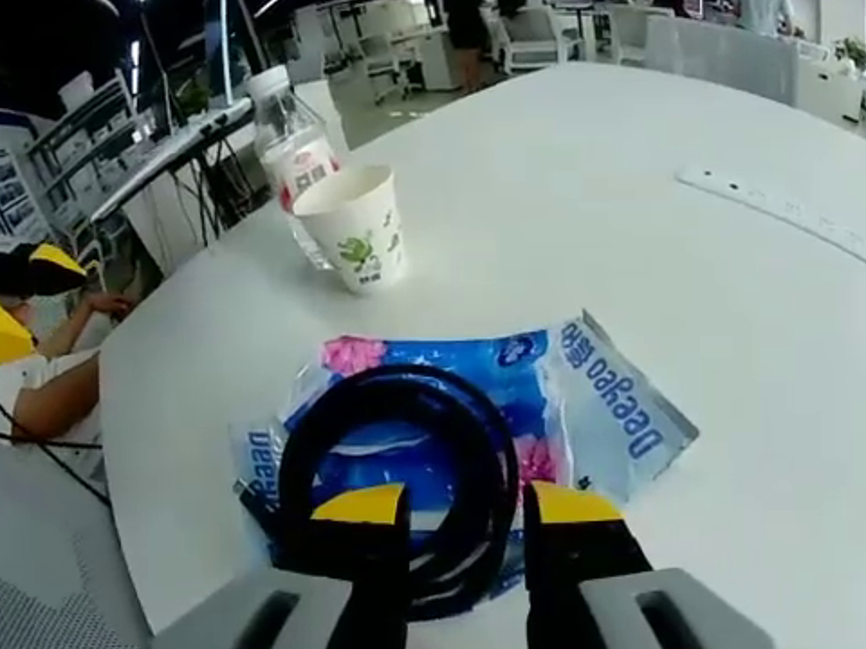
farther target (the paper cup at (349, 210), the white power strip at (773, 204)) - the white power strip
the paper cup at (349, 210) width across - 6 cm
